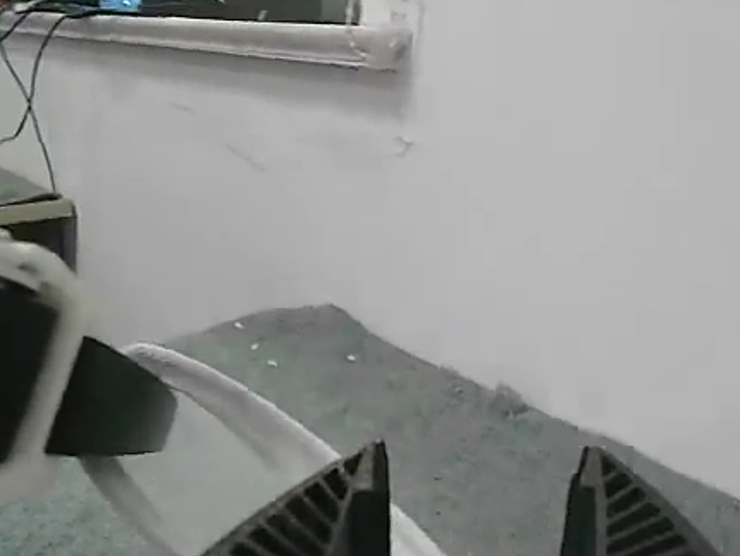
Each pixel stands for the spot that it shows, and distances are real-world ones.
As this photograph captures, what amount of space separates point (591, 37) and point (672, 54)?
0.064 metres

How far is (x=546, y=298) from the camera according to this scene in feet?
2.114

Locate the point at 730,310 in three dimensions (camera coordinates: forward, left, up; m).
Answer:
(0.519, -0.251, -0.022)

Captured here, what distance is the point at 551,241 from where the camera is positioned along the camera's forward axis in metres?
0.623

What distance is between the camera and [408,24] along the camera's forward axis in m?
0.664

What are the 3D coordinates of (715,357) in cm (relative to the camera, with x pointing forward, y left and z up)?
(54.1, -25.1, -5.7)

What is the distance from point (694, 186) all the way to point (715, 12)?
0.111 meters

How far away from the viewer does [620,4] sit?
52.3 centimetres

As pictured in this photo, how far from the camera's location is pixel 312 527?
0.354 feet

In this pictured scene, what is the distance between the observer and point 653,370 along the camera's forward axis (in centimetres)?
58.7

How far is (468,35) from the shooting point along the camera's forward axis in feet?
2.046

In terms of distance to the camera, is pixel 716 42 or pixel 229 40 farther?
pixel 229 40

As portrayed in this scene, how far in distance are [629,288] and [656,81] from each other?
15.5cm

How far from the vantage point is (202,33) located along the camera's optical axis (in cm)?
86.6

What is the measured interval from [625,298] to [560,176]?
0.108 meters

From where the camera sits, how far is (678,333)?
1.825ft

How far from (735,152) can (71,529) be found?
492 millimetres

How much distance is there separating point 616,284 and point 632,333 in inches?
1.58

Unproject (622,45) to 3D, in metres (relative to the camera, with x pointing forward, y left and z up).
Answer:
(0.529, -0.174, 0.161)

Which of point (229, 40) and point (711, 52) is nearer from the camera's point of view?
point (711, 52)
